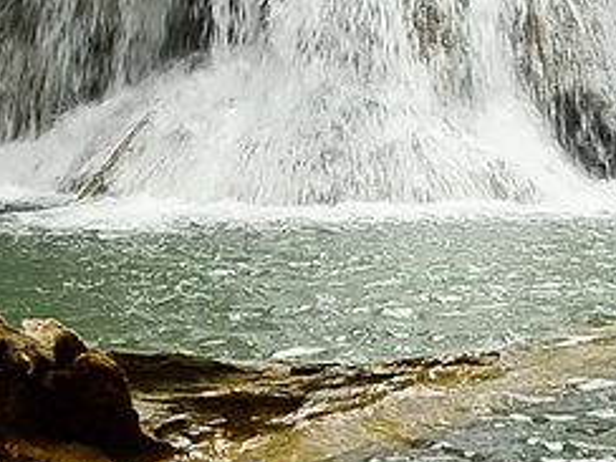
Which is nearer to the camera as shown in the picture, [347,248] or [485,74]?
[347,248]

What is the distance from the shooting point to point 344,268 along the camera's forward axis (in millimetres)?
6494

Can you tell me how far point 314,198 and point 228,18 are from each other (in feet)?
15.3

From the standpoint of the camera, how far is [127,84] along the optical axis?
13.6 meters

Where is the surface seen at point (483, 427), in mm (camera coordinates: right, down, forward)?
(621, 689, 3419)

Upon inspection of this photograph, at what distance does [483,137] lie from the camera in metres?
10.8

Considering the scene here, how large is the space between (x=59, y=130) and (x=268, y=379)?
10076 millimetres

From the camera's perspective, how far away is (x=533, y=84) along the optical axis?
11756mm

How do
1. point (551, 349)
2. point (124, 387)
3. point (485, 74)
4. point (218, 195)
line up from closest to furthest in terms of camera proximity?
point (124, 387) < point (551, 349) < point (218, 195) < point (485, 74)

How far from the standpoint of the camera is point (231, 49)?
13.0 metres

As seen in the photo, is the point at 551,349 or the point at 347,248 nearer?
the point at 551,349

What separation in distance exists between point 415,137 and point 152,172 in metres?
2.85

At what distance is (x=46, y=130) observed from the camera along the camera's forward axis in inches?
524

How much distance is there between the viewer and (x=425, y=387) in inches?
149

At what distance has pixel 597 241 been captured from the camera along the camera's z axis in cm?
729

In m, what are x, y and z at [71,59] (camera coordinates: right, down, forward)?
(-3.31, -2.44, 13.81)

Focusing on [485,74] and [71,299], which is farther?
[485,74]

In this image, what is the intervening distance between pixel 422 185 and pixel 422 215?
1.16 meters

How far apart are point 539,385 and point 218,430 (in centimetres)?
133

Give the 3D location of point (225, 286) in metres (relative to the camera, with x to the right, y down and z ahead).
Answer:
(-0.49, 0.33, 6.04)

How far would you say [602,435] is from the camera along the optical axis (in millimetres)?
3325

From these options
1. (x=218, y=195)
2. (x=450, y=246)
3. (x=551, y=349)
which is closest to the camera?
(x=551, y=349)

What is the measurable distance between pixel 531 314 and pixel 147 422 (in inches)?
99.0
